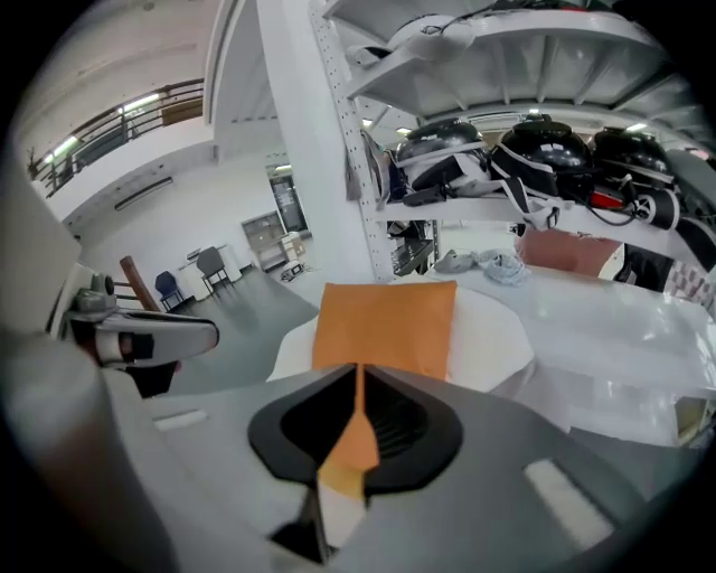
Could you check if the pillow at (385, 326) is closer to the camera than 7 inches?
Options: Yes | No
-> No
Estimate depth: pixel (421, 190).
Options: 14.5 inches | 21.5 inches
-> 14.5 inches
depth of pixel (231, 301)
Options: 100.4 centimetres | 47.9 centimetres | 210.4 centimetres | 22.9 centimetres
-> 210.4 centimetres
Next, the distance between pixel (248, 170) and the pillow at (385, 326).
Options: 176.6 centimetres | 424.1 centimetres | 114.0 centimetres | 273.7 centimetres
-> 424.1 centimetres
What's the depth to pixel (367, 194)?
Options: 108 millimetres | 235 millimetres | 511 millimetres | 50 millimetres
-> 511 millimetres
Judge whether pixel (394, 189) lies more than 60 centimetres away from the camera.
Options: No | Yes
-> No
